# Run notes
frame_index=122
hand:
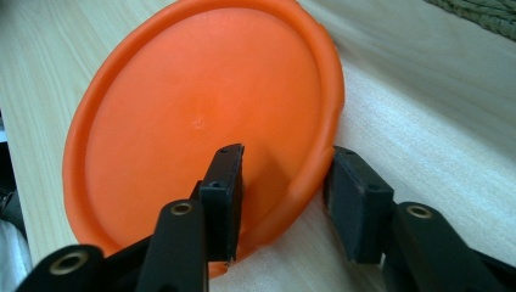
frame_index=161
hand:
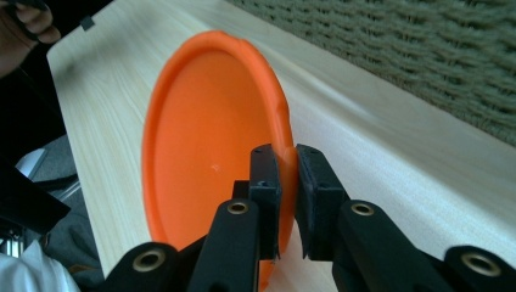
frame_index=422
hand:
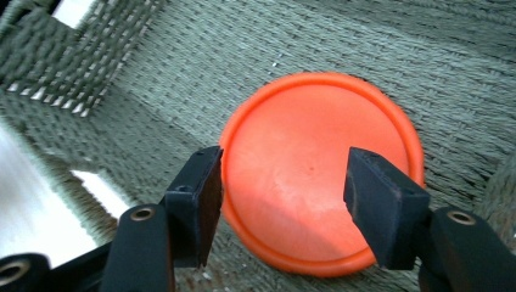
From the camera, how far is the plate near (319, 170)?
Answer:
19.6 cm
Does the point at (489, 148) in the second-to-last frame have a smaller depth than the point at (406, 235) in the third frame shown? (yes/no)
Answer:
no
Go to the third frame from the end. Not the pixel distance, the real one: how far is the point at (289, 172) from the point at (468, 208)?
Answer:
6.5 cm
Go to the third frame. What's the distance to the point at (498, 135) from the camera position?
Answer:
17.5 cm
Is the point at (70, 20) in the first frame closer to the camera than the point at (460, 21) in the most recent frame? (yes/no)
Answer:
no
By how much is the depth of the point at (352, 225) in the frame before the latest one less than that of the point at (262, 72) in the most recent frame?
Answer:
19.3 cm
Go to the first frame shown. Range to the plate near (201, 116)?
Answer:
13.3 cm
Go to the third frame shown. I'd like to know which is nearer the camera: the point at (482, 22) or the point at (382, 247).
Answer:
the point at (382, 247)
